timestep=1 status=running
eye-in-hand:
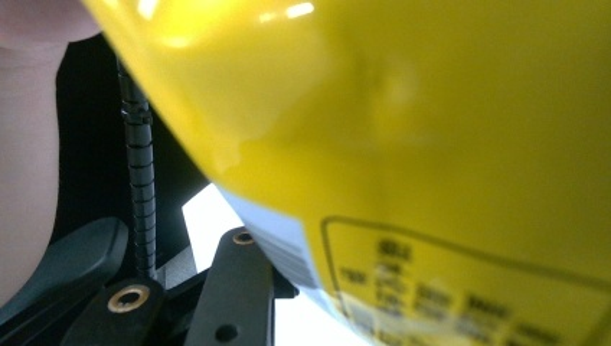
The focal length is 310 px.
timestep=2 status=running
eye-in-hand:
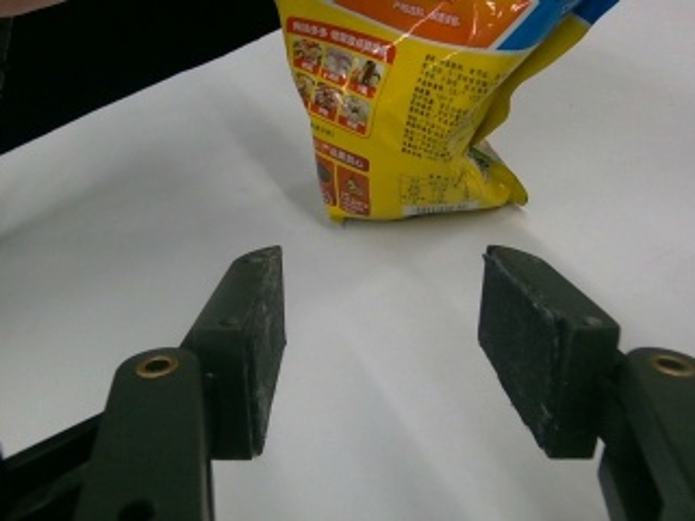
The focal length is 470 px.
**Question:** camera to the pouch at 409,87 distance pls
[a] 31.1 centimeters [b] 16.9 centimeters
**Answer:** [b]

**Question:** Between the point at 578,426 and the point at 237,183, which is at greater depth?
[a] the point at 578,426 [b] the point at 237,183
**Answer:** [b]

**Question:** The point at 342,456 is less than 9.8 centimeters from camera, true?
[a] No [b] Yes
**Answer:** [a]

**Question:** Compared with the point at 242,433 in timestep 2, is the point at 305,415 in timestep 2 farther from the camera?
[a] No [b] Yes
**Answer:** [b]

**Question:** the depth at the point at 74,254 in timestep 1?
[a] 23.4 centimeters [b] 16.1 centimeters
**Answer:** [a]

